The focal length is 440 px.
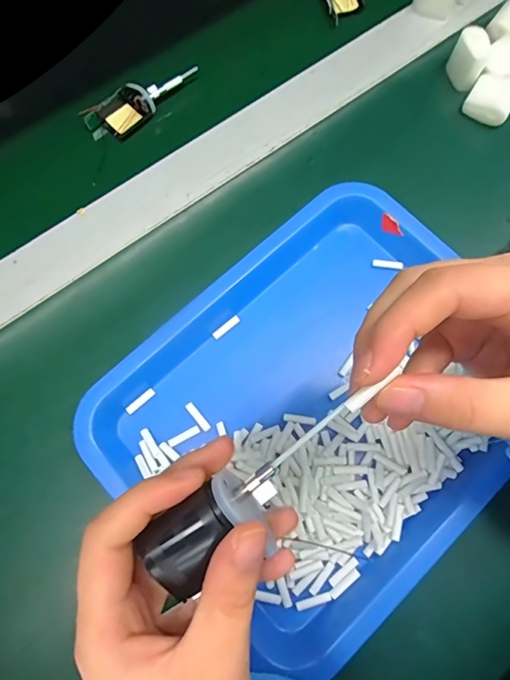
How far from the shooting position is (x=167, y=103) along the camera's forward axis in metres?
0.412

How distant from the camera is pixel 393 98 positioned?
1.256 ft

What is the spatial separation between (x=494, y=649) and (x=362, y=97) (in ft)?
1.398

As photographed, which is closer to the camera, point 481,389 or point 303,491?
point 481,389

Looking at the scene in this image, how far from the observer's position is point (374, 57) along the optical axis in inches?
16.12

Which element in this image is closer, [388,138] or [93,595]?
[93,595]

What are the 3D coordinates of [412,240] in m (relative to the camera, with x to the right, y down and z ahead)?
(0.117, -0.074, 0.329)

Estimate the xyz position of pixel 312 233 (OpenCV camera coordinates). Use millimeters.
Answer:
(44, -81, 340)

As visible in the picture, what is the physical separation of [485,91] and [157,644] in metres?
0.450

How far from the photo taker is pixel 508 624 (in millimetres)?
296

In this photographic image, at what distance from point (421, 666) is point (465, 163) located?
0.380 meters

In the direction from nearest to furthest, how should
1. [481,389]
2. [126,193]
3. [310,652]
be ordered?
[481,389] < [310,652] < [126,193]

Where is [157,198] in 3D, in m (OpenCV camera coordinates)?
(-0.079, -0.115, 0.359)

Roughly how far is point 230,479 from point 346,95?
1.220 ft

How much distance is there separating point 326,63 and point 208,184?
15.9 cm

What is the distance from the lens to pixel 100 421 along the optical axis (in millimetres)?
295

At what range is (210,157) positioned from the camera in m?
0.367

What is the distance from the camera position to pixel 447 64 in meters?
0.399

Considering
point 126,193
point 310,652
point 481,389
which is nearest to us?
point 481,389

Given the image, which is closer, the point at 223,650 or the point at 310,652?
the point at 223,650

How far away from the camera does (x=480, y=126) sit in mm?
389

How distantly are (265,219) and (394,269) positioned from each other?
0.364 ft

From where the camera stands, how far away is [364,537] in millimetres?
287
